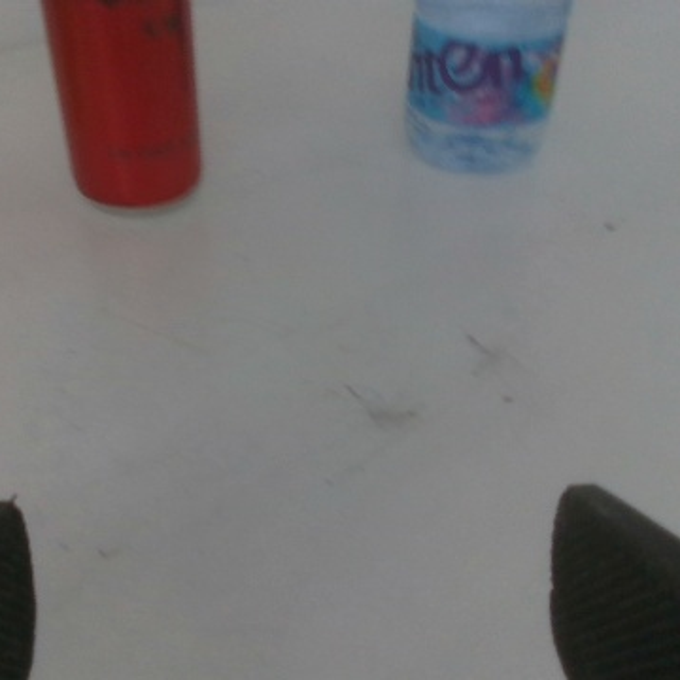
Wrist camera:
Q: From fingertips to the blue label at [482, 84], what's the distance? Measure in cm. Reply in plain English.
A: The gap from the gripper tips to the blue label at [482, 84] is around 28 centimetres.
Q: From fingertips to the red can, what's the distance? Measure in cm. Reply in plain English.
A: The gap from the gripper tips to the red can is around 25 centimetres.
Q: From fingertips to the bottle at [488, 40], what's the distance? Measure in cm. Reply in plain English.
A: The gap from the gripper tips to the bottle at [488, 40] is around 28 centimetres.
